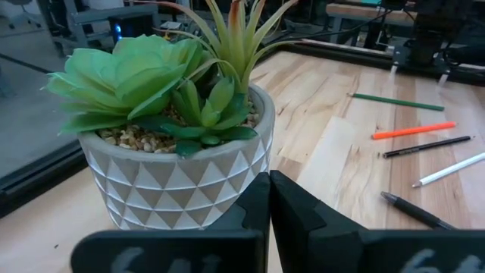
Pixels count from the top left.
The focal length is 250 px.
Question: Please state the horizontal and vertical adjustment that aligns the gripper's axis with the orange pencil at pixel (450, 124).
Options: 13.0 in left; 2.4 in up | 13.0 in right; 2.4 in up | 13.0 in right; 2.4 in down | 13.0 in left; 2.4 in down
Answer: 13.0 in right; 2.4 in down

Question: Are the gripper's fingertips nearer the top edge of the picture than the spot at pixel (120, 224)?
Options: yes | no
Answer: yes

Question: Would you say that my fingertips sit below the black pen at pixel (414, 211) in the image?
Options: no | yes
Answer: no

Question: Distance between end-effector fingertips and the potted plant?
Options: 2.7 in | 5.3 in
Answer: 2.7 in

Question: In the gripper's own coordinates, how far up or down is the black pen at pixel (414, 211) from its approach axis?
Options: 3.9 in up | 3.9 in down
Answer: 3.9 in down

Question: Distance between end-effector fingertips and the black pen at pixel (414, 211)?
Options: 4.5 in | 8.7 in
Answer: 8.7 in

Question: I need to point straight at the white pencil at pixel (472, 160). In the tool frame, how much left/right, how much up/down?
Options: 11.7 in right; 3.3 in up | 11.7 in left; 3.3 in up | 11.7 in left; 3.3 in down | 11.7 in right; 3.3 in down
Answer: 11.7 in right; 3.3 in down

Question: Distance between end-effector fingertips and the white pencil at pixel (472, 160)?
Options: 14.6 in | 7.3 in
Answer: 14.6 in

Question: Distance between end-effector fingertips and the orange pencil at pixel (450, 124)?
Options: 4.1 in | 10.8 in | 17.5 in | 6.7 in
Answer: 17.5 in

